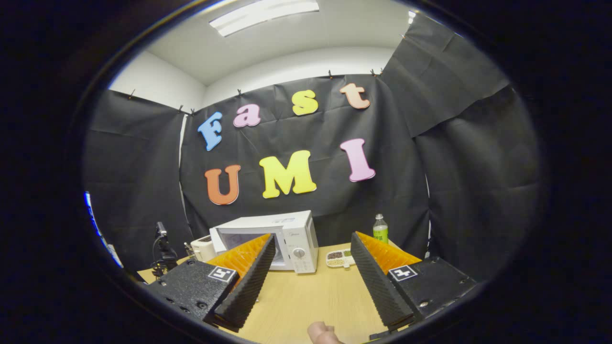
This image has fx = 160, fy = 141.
Camera-to-green bottle @ (380,230) range? Tell me briefly.
52.9 cm or so.
Tell me the distance from the camera to pixel (234,113). Tell me briefly.
It's 105.5 cm away.
Need to know the nearer one: the white microwave @ (287,237) or the white compartment dish @ (341,258). Tell me briefly.
It looks like the white microwave is nearer.
I'm checking: pixel (268,114) further than 50 cm from the camera?
Yes
How far into the scene is pixel (314,174), counting from the camera? Tell me briefly.
It's about 95.3 cm away.
Please estimate how far the green bottle @ (380,230) lies from the white microwave @ (287,237). Tell me briefly.
Looks like 36.4 cm.
How much is the distance from the white compartment dish @ (341,258) to pixel (352,201)? Tell me briefly.
About 40.8 cm.
Compute the depth of pixel (319,177) in camera coordinates. Tell me briefly.
Around 94.5 cm.
